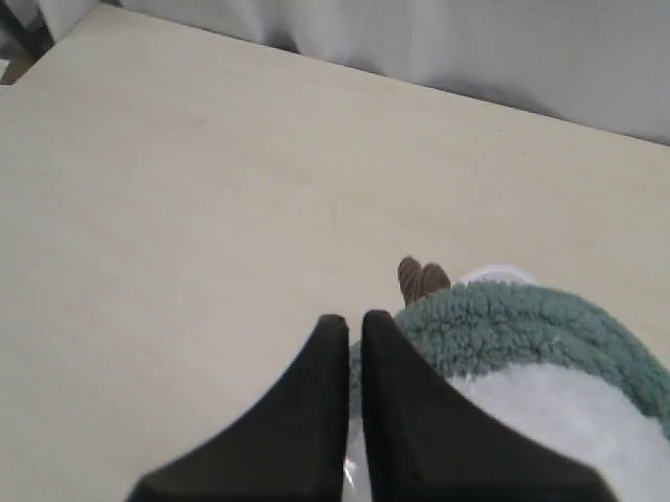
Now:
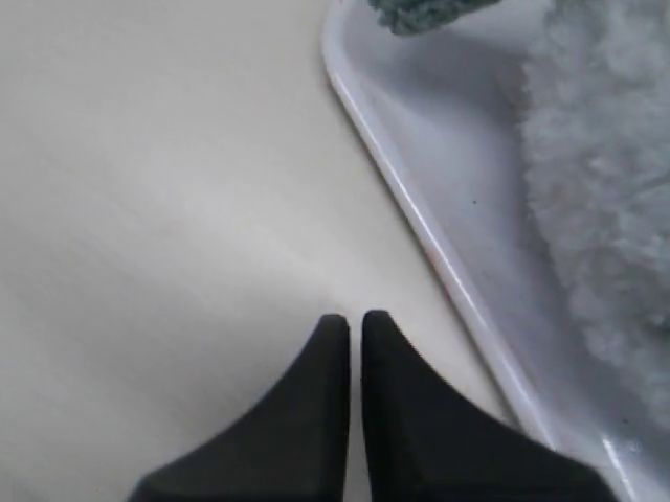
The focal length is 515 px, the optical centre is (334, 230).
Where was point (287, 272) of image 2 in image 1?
out of view
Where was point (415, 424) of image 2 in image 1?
on the gripper
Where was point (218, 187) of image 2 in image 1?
out of view
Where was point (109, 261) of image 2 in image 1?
out of view
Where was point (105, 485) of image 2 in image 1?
out of view
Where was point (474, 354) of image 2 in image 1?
out of view
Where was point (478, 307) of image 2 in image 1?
out of view
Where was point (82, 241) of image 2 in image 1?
out of view
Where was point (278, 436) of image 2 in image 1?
on the gripper
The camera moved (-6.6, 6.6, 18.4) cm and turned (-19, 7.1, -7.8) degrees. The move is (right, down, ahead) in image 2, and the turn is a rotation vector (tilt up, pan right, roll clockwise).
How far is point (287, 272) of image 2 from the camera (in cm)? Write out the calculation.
Same point in image 1: out of view, so can't triangulate
Depth by eye ≈ 16.0 cm
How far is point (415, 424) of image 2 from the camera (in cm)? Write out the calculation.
Same point in image 1: it moves with the camera, so can't triangulate
Depth by eye ≈ 7.0 cm
